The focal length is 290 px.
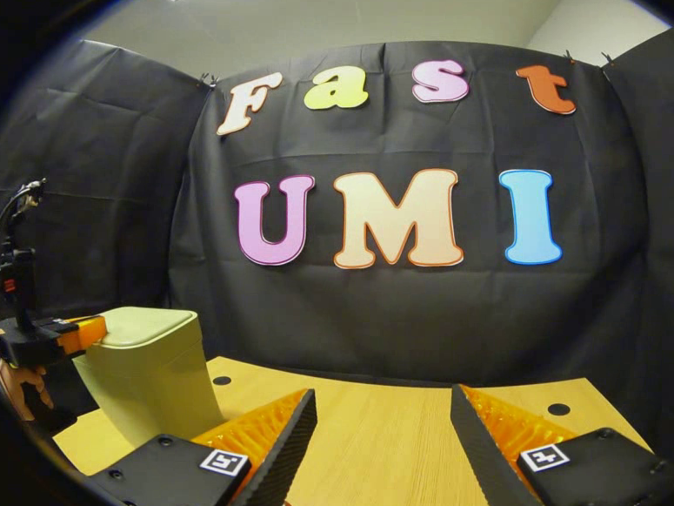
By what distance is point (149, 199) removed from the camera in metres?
1.001

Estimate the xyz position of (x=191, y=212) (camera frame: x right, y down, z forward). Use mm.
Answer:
(-605, -208, 1076)

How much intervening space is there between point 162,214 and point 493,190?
4.065ft

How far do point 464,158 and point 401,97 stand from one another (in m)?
0.340

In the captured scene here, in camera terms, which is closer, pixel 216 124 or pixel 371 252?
pixel 371 252

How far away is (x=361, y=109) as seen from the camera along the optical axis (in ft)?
2.809

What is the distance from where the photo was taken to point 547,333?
2.010ft

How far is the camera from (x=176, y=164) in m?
1.114

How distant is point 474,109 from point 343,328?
88.2cm

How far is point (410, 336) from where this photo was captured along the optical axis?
747 millimetres

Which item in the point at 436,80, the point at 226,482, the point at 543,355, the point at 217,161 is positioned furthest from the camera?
the point at 217,161

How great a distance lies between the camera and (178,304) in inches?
42.17

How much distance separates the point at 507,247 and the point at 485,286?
5.19 inches

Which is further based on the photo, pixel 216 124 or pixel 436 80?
pixel 216 124

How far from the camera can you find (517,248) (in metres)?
0.651

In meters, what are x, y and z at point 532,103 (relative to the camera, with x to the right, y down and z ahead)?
(0.612, -0.605, 0.670)

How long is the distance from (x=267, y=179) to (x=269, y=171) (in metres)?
0.036

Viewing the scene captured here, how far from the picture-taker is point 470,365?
0.689 meters

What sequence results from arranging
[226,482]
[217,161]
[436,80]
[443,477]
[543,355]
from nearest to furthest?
[226,482]
[443,477]
[543,355]
[436,80]
[217,161]

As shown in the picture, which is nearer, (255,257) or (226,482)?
(226,482)

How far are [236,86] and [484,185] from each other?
121.5 centimetres

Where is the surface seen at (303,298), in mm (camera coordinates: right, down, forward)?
(-102, 152, 860)

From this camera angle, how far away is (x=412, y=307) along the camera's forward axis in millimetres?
742
